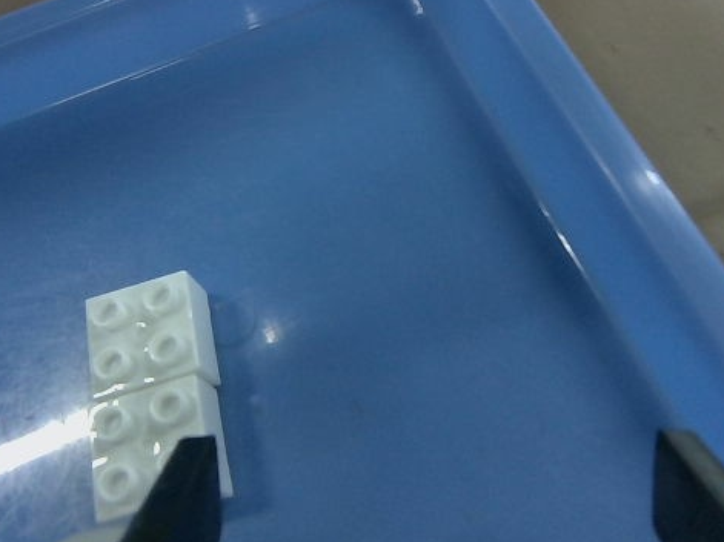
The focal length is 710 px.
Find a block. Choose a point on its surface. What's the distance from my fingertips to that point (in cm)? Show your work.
Where the fingertips would meet: at (432, 449), depth ≈ 16.0 cm
Block: at (149, 329), depth ≈ 22.3 cm
Forward = object depth − fingertip depth = 22.3 − 16.0 = 6.3 cm
Right of the fingertips ≈ -8.3 cm
Down from the fingertips ≈ -1.5 cm
Total distance = √(forward² + right² + down²) = √(6.3² + (-8.3)² + (-1.5)²) = 10.5 cm
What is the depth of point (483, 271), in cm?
23.8
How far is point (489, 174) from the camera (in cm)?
25.3
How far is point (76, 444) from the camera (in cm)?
23.0
